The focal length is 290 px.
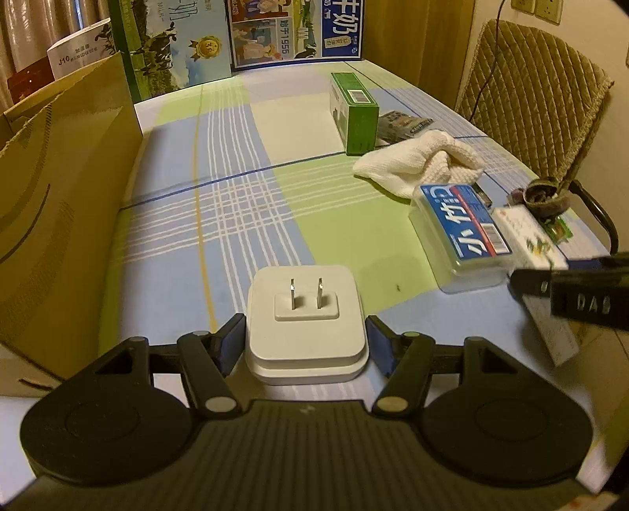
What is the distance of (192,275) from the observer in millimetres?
197

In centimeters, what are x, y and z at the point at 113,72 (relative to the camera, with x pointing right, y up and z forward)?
(-21.0, 19.2, 22.3)

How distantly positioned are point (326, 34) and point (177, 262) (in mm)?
548

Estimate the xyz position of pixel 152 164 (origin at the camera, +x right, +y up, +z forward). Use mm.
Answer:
(-176, 96, 291)

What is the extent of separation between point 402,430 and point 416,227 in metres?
0.188

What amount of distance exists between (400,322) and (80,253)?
218 millimetres

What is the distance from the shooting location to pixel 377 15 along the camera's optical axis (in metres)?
0.553

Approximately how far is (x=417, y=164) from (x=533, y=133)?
0.644 metres

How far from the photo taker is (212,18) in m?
0.373

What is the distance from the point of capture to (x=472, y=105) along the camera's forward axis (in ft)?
2.324

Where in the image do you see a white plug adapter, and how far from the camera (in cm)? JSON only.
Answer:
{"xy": [306, 334], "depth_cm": 13.1}

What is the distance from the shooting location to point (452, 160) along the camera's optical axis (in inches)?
9.17

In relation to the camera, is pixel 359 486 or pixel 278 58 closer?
pixel 359 486

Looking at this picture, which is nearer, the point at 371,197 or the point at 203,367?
the point at 203,367

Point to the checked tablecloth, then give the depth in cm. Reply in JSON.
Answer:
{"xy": [236, 188], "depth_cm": 25.8}

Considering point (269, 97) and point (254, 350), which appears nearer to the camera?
point (254, 350)

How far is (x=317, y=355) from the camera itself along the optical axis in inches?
4.94

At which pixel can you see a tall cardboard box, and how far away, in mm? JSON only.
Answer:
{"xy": [59, 219], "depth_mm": 134}

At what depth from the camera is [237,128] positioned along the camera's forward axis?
1.090 ft

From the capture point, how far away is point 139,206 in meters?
0.247
